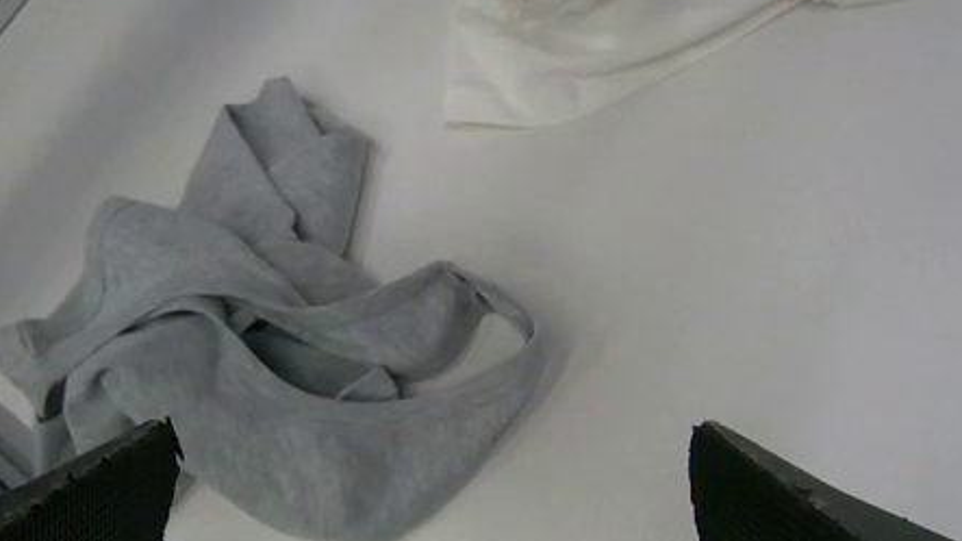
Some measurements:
(1) How far left or right should I steer the arm to line up with the grey cloth at (222, 313)?
Solution: Left 9.7 cm
(2) how far till the fingertips are even with the grey cloth at (222, 313)
Solution: 16.8 cm
